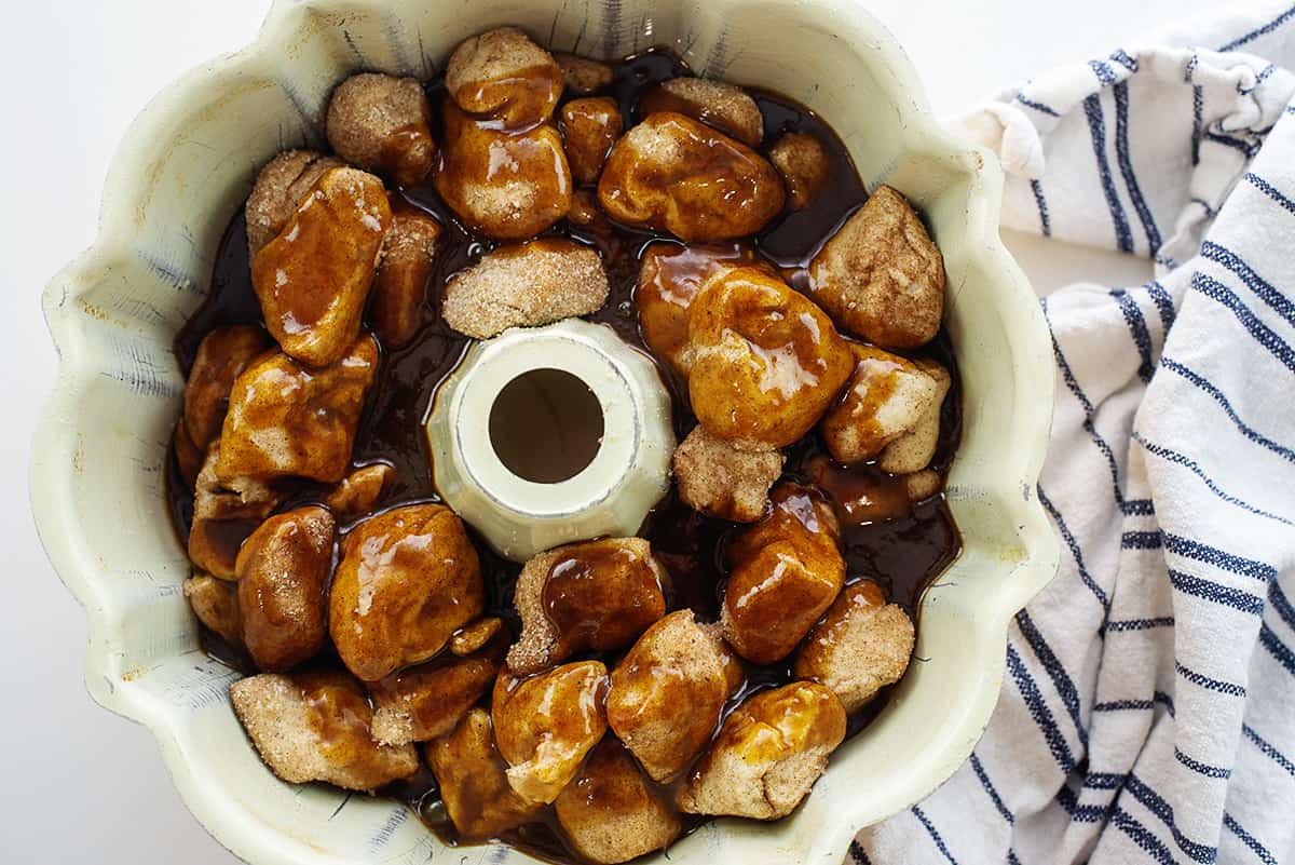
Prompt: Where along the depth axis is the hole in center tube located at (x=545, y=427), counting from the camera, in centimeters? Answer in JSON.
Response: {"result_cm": 50.3}

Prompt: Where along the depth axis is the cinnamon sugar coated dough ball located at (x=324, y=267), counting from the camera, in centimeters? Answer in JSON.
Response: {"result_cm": 44.9}

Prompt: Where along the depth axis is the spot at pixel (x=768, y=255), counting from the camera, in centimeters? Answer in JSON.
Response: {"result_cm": 47.5}

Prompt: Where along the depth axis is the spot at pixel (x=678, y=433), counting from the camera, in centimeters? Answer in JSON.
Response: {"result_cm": 47.3}

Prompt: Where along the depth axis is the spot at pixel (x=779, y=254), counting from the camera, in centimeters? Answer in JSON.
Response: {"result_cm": 47.5}

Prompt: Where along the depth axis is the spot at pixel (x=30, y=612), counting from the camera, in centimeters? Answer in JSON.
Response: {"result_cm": 52.7}

